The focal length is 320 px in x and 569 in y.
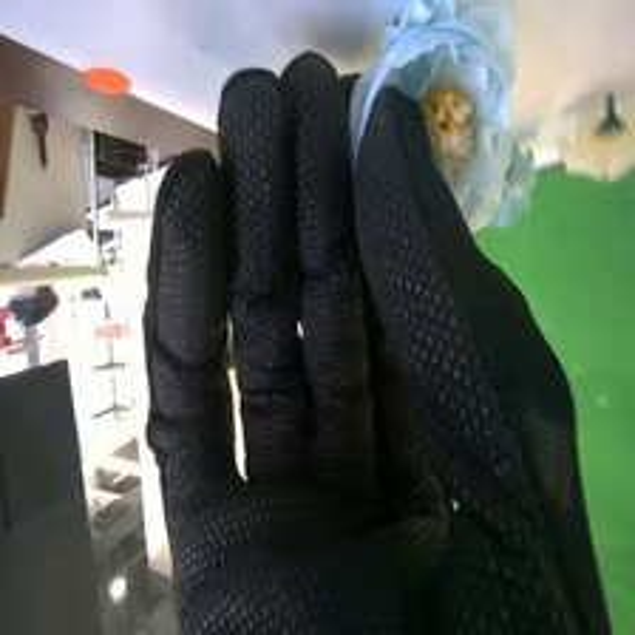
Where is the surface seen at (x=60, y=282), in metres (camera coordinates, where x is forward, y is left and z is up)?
(0.512, 0.419, 0.030)

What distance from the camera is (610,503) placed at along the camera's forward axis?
1061mm

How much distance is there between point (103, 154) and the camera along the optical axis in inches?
69.14

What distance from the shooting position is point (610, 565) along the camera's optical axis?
1071 mm

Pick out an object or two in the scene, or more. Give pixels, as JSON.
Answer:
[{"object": "pale blue flower", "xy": [449, 106]}]

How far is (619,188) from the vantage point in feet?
3.263

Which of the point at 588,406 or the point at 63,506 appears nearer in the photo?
the point at 63,506

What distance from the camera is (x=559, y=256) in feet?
3.489

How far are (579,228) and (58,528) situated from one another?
1.466 metres

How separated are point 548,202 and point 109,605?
12.100 feet

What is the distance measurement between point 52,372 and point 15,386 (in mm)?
56

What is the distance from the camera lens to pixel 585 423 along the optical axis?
1.072m

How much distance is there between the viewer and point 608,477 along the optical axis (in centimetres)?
105.9

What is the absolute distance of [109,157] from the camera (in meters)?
1.753

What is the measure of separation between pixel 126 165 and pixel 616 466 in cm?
232.3

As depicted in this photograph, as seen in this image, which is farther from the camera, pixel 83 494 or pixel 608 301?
pixel 608 301

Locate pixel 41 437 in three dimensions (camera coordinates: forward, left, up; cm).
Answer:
(59.3, 52.2, -12.9)
